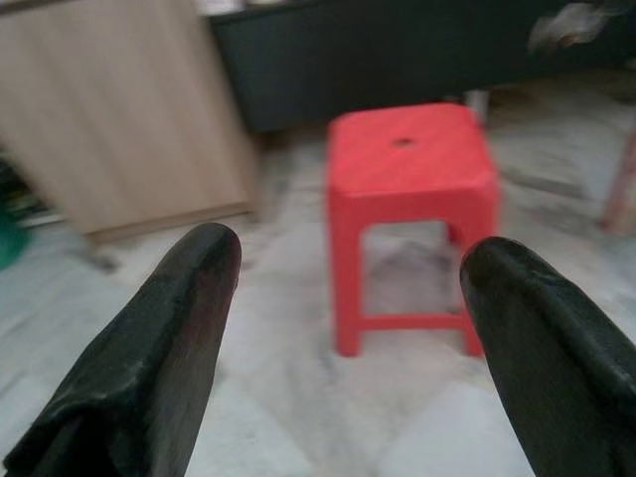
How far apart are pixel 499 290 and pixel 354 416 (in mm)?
827

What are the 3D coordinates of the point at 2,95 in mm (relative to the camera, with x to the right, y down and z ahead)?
(-752, -338, 945)

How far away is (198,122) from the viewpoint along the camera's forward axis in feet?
3.432

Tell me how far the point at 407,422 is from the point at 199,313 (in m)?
0.834

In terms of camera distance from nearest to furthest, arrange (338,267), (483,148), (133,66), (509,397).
(509,397), (483,148), (338,267), (133,66)

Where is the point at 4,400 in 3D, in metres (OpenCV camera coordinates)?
(-0.794, 0.409, 1.005)

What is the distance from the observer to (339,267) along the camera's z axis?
29.61 inches

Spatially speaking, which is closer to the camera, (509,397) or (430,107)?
(509,397)

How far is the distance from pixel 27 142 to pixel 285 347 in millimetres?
847

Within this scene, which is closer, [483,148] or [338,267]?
[483,148]

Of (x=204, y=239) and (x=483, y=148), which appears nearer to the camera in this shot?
(x=204, y=239)

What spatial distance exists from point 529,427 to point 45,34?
1132mm

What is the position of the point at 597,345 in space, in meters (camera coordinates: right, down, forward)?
(0.043, 0.016, 0.061)

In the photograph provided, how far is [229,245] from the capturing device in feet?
0.318

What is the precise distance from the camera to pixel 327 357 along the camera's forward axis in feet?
3.055

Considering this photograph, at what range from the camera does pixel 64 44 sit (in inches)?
34.99

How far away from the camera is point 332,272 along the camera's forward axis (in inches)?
30.51

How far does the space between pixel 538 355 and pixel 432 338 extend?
35.34 inches

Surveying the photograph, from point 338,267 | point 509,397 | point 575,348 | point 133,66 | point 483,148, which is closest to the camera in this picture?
point 575,348

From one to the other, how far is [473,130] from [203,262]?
0.723 m

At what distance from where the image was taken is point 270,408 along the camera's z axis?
87.3 centimetres

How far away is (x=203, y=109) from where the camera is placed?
3.357ft

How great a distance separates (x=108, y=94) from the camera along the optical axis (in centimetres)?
97.0
